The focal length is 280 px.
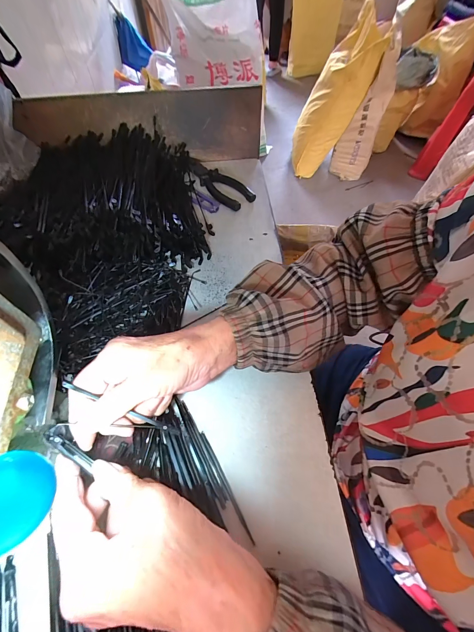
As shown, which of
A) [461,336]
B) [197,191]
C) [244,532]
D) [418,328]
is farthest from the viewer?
[197,191]

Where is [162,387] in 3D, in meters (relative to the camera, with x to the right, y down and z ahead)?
(-0.057, 0.055, 0.216)

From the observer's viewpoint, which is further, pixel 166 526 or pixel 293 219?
pixel 293 219

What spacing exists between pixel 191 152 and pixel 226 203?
155 millimetres

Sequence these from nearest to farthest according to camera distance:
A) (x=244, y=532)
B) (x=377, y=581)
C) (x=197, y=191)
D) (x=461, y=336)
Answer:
(x=461, y=336) → (x=244, y=532) → (x=377, y=581) → (x=197, y=191)

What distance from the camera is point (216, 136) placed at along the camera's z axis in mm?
514

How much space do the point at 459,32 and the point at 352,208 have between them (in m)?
1.317

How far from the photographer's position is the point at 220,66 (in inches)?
66.60

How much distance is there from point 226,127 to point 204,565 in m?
0.588

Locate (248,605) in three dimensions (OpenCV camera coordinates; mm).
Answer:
(6, 146, 141)

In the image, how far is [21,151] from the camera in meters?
0.456

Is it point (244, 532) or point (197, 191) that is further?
point (197, 191)

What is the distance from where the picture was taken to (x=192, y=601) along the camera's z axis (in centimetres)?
13.9

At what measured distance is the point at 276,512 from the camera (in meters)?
0.241

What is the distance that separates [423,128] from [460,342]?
8.341 ft

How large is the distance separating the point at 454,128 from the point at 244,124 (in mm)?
1849

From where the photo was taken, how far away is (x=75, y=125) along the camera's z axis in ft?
1.539

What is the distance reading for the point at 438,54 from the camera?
1774 millimetres

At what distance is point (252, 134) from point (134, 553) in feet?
1.931

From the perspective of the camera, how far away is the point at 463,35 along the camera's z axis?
1.766 metres

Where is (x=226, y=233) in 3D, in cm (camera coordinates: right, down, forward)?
(-1.6, -12.7, 43.1)

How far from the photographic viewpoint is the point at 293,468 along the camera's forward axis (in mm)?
259

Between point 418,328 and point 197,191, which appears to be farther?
point 197,191
